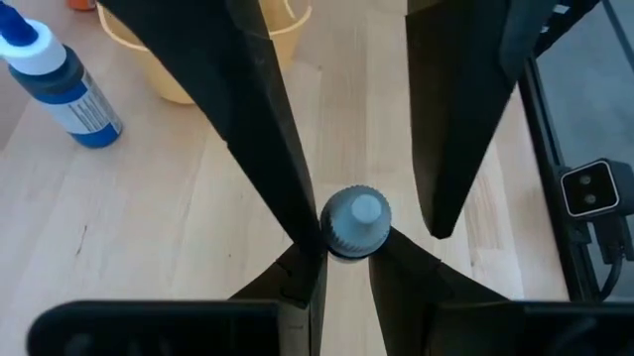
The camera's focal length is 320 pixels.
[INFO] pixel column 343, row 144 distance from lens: 0.296 m
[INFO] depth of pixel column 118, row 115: 0.269 m
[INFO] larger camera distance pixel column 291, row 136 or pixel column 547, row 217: pixel column 547, row 217
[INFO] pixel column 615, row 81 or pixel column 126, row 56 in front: pixel column 126, row 56
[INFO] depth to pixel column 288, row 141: 0.068 m
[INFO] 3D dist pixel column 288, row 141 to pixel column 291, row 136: 0.004 m
